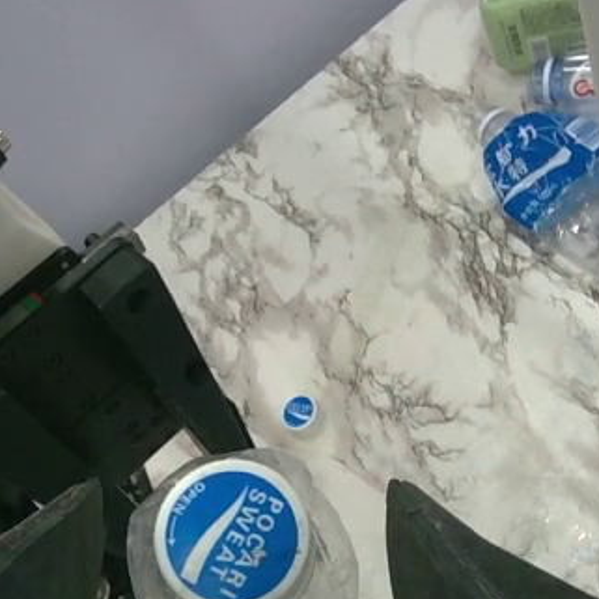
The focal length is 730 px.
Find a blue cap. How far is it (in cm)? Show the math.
Position in the image: (234, 536)
Endpoints: (155, 539), (308, 539)
Apparent size = 308 - 155 = 153 px
Actual size ≈ 2.8 cm
Distance = focal length · actual size / apparent size = 730 · 2.8 / 153 = 13.4 cm
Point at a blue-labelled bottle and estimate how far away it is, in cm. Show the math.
Position in the image: (545, 155)
Endpoints: (544, 112), (544, 232)
Apparent size = 232 - 112 = 120 px
Actual size ≈ 8.3 cm
Distance = focal length · actual size / apparent size = 730 · 8.3 / 120 = 50.5 cm
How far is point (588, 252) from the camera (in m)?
0.493
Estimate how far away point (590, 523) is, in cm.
42.2
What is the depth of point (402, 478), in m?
0.493
